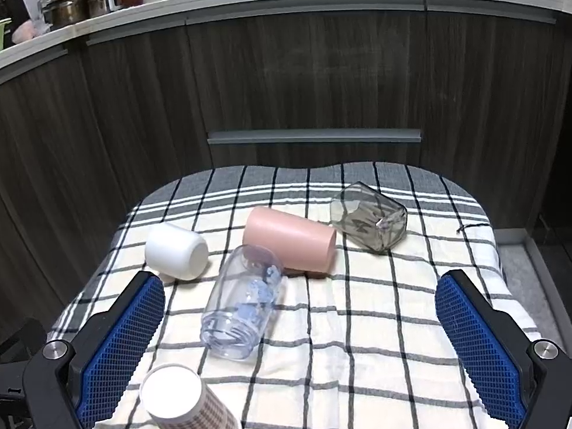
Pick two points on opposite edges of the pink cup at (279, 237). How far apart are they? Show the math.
Actual size ≈ 11.2 cm
Opposite edges: (245, 228), (333, 253)
Size in the image = √((333 - 245)² + (253 - 228)²) = 91 px
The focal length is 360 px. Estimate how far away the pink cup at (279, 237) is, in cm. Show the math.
Depth = focal length × actual size / size in the image = 360 × 11.2 / 91 = 44.3 cm
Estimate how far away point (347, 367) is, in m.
0.326
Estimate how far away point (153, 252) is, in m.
0.426
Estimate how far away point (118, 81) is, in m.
0.945
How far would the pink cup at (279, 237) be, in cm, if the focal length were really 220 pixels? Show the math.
Depth = focal length × actual size / size in the image = 220 × 11.2 / 91 = 27.1 cm
